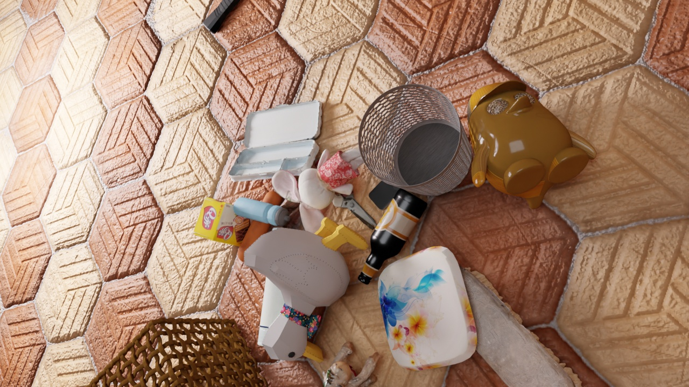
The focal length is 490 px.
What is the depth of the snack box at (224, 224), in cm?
104.8
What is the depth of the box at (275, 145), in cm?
107.4
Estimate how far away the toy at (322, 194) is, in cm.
94.8
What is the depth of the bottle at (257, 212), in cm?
99.3
